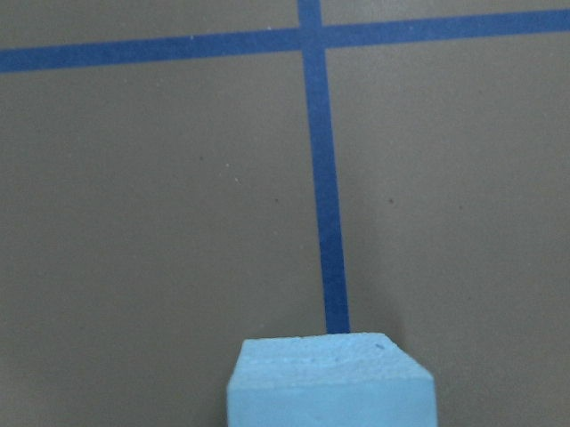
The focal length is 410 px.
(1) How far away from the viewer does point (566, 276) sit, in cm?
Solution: About 17.7cm from the camera.
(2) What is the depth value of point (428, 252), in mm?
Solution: Looks like 176mm.
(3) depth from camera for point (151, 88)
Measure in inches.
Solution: The camera is 7.0in from point (151, 88).
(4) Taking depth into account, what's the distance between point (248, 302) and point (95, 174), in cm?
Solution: Best guess: 8.5cm.
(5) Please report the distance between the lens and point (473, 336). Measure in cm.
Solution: Maybe 17.5cm.
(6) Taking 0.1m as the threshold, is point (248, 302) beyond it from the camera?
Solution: yes
